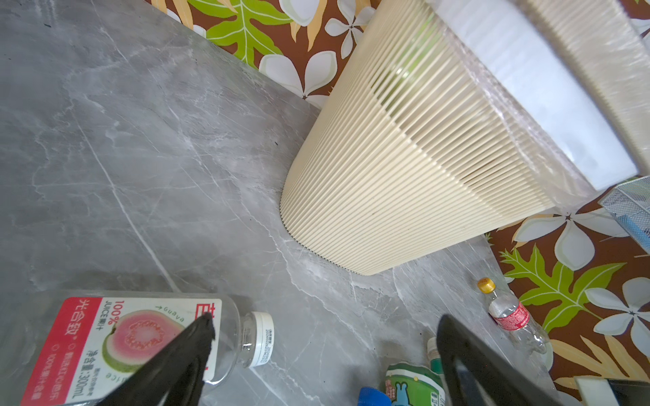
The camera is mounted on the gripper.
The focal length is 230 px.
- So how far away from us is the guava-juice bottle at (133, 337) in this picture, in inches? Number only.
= 5.8
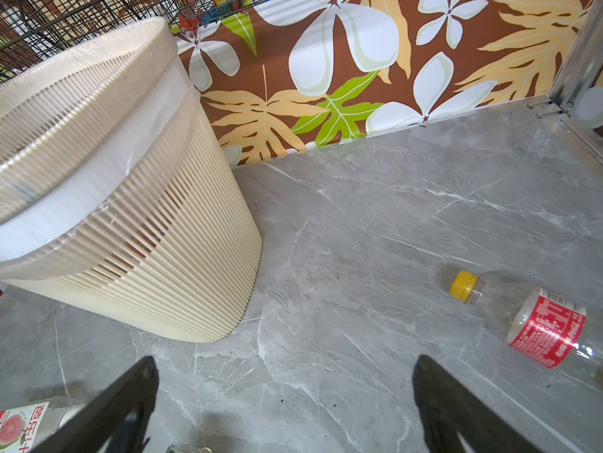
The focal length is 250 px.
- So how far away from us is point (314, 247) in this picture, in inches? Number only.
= 16.1
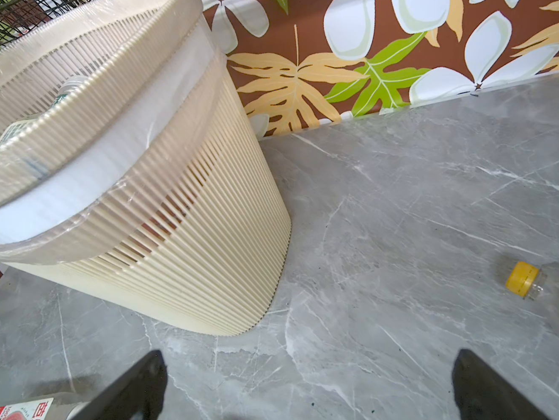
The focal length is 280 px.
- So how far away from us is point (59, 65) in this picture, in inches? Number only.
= 13.6
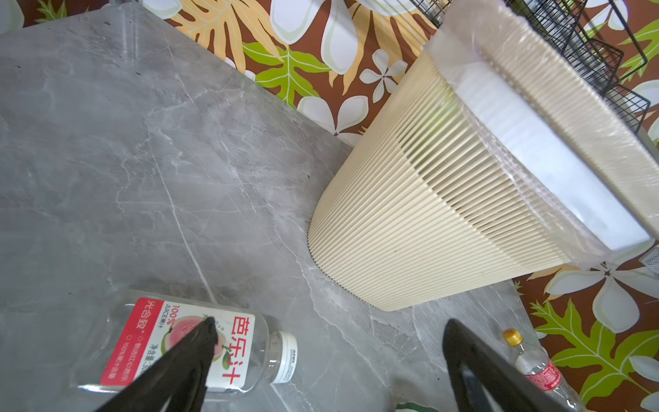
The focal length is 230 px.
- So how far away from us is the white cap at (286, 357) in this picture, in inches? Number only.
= 8.3
